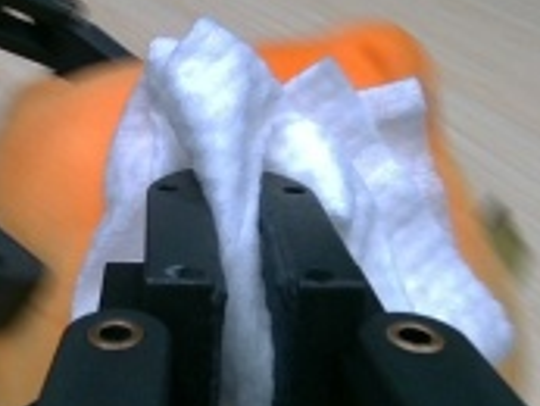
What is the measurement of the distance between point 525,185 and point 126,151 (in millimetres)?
268

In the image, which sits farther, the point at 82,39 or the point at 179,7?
the point at 179,7

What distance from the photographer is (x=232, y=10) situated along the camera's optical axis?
425 mm

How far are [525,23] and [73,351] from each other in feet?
1.56

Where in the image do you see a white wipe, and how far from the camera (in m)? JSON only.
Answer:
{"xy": [276, 135], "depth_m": 0.117}

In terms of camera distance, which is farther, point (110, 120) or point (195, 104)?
point (110, 120)

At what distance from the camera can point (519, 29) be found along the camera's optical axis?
47.2cm

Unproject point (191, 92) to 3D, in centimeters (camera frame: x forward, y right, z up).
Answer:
(10.9, -1.3, 1.8)

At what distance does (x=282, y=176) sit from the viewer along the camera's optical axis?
0.11 metres

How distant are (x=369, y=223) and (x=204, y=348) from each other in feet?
0.15

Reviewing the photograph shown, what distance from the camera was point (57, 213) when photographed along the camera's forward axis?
0.12 metres

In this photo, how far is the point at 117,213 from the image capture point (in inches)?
4.21

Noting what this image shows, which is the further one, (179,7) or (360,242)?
(179,7)

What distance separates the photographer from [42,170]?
0.13 m

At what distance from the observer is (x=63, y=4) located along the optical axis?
0.18 m

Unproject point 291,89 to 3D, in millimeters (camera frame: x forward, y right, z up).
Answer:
(134, 4, 22)

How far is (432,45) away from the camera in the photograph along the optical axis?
43.5cm
